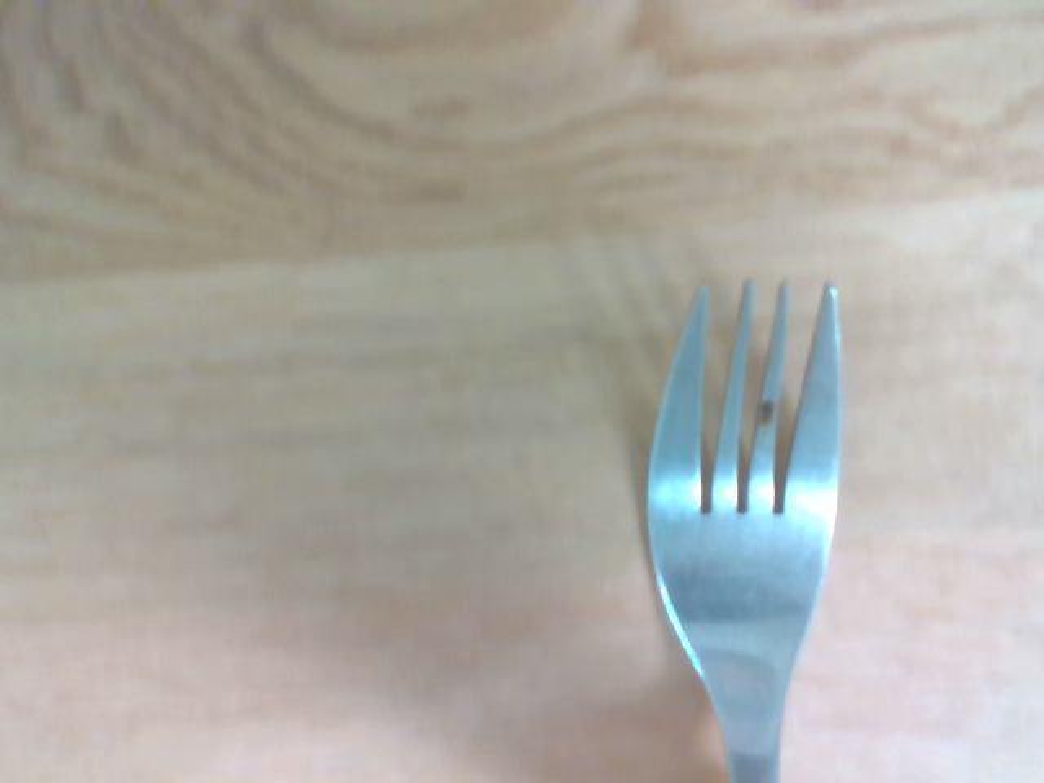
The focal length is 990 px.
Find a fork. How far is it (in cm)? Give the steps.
Pixel: (741, 555)
Edges: (650, 524), (831, 536)
Size in the image = √((831 − 650)² + (536 − 524)²) = 181 px
Actual size ≈ 2.7 cm
Distance = focal length × actual size / size in the image = 990 × 2.7 / 181 = 14.8 cm
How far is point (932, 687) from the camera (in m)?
0.152
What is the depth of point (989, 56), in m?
0.153
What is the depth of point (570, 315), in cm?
15.3
